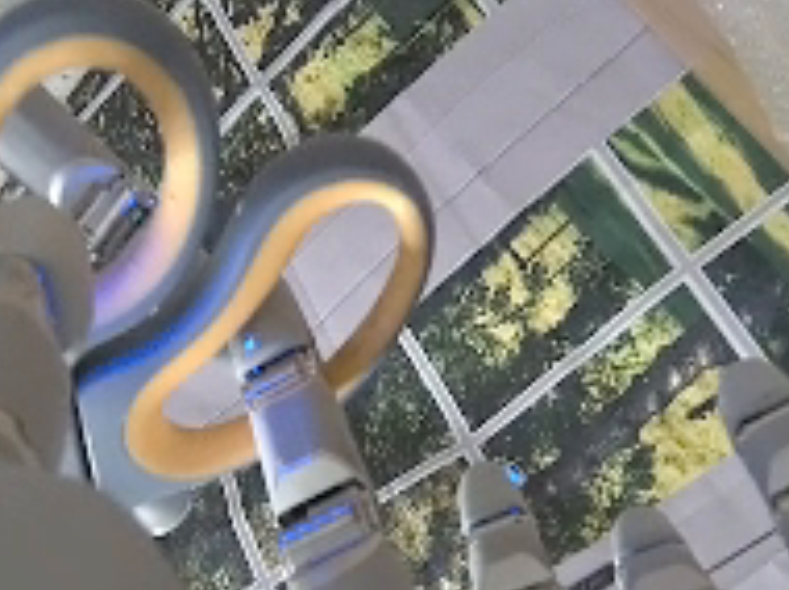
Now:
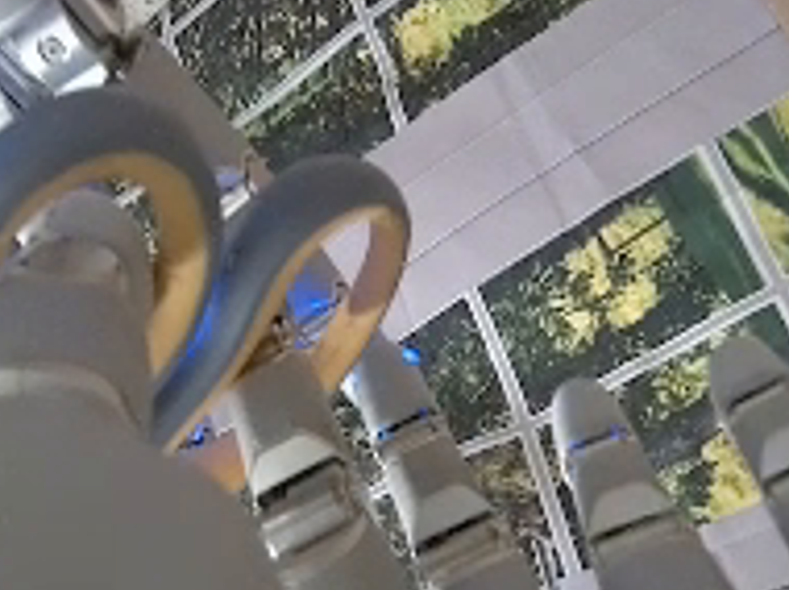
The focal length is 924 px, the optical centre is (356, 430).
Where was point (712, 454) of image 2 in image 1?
[650, 437]
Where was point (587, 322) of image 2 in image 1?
[512, 332]
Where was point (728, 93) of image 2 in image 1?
[610, 97]
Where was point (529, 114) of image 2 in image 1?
[428, 147]
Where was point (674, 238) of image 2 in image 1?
[582, 239]
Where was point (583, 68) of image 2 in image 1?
[470, 96]
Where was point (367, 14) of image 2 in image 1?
[261, 79]
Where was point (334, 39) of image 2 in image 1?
[232, 107]
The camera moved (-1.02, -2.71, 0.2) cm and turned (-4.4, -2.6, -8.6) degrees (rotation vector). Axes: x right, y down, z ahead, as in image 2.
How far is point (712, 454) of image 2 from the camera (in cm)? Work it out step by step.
In image 1: (650, 437)
Lens distortion: small
Corrected for the turn = (650, 437) rotated by (4.4, 2.6, 8.6) degrees = (698, 414)
Shift in y = 414 - 454 = -40 px
Pixels from centre = 414 - 430 = -16 px
Depth = (focal length · move down - pixels from centre · move ahead) / shift = (924 · (-2.71) - (-16) · 0.2) / (-40) = (-2504.04 - (-3.2)) / (-40) = -2500.84 / (-40) = 62.5 cm
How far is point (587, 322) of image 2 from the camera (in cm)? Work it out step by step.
In image 1: (512, 332)
Lens distortion: small, but non-square pixels can throw off triangulation
Estimated depth ≈ 69.4 cm
